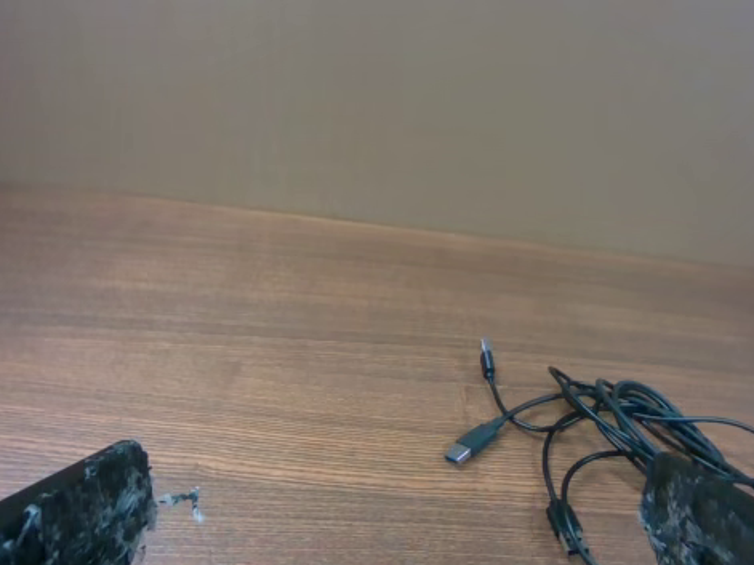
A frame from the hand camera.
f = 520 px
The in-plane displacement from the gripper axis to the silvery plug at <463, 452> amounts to 1.4 in to the right and 6.3 in down.
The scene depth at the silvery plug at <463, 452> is 12.6 in.
